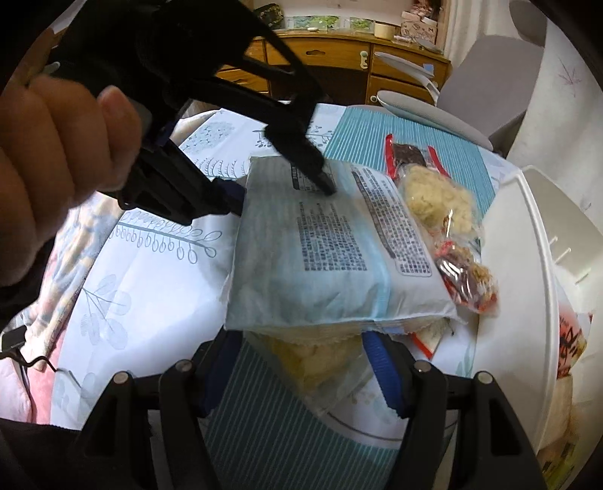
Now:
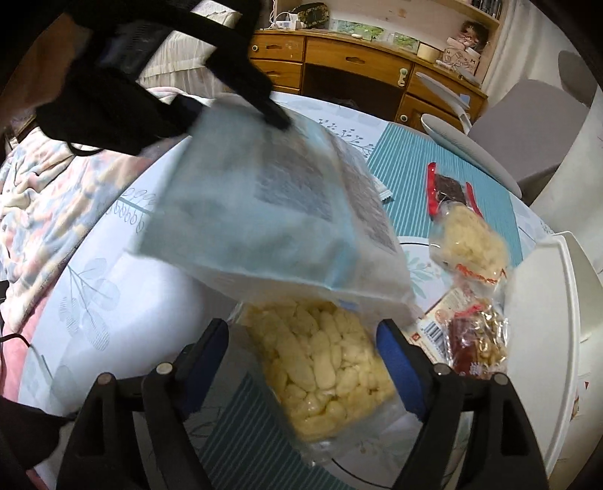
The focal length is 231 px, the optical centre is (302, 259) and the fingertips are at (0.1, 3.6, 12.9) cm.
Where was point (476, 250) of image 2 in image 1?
[435, 202]
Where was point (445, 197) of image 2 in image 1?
[401, 162]
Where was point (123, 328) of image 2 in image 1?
[139, 327]
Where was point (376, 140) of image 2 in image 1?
[334, 126]
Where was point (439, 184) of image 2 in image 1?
[395, 152]
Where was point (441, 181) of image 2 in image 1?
[397, 149]
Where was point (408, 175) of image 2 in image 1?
[366, 151]
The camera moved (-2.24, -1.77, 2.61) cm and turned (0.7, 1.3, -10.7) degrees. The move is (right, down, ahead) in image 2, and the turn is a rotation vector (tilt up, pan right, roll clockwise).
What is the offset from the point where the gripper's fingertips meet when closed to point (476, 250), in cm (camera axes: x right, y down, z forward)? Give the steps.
In image 1: (435, 202)
Lens distortion: too large to triangulate
Depth by eye ≈ 14.5 cm
Right of the camera ≈ 13.8 cm
Down from the camera ≈ -0.7 cm
From the fingertips = (right, down, depth) - fingertips = (13.8, -0.7, 14.5) - (0.1, 3.6, 12.9) = (13.7, -4.3, 1.6) cm
Would closing now pinch that exact spot? no
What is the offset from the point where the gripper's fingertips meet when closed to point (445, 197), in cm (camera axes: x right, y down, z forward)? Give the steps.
In image 1: (401, 162)
Lens distortion: too large to triangulate
Depth by eye ≈ 18.6 cm
Right of the camera ≈ 13.8 cm
Down from the camera ≈ -6.0 cm
From the fingertips = (right, down, depth) - fingertips = (13.8, -6.0, 18.6) - (0.1, 3.6, 12.9) = (13.7, -9.6, 5.7) cm
Would closing now pinch that exact spot? no
